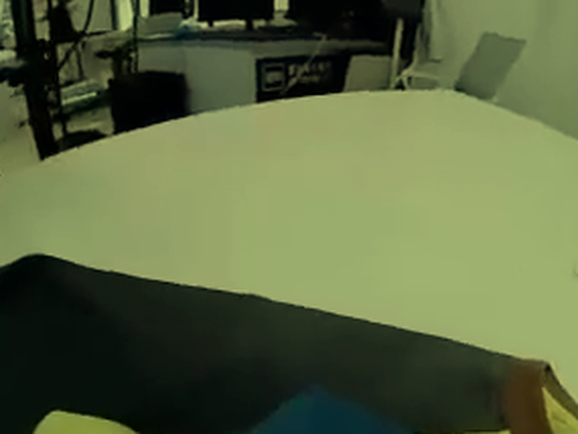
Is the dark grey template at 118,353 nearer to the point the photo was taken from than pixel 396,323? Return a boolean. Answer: true
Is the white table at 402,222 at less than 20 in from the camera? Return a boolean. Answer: true
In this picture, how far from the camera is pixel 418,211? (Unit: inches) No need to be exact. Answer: 12 in
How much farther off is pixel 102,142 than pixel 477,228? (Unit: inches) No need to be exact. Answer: 6 in
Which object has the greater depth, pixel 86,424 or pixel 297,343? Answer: pixel 297,343
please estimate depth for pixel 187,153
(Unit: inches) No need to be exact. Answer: 16 in
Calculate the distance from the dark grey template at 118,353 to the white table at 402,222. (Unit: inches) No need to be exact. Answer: 8 in
